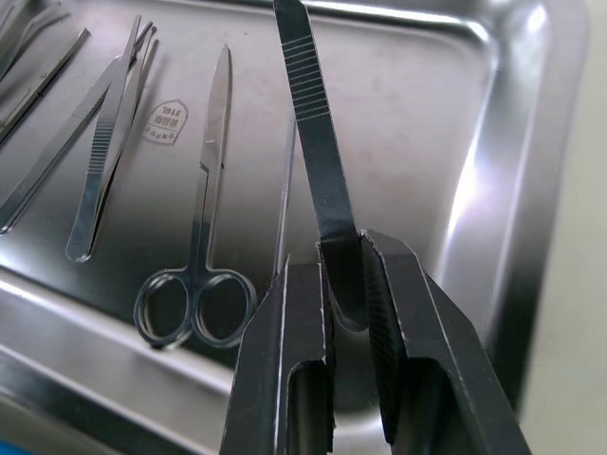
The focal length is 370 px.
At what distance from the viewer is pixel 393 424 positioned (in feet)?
0.212

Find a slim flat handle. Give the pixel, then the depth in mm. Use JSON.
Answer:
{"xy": [313, 141], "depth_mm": 103}

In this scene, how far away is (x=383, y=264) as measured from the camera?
0.075 metres

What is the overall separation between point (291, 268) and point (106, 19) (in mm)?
223

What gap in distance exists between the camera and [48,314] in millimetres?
147

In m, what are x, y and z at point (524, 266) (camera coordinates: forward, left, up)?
(0.117, -0.070, -0.013)

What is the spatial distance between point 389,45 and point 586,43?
7.7 cm

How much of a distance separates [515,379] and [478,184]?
69mm

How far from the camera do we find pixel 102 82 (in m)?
0.198

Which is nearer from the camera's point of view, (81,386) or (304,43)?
(304,43)

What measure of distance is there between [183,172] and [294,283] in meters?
0.110

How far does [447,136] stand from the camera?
15.1 cm

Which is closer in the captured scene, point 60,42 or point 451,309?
point 451,309

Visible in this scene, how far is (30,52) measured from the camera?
0.711 feet

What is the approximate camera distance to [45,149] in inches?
7.27

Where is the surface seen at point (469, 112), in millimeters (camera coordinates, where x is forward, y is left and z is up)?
(153, -69, 47)

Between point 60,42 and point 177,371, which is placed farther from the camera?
point 60,42

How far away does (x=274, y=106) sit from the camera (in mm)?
171
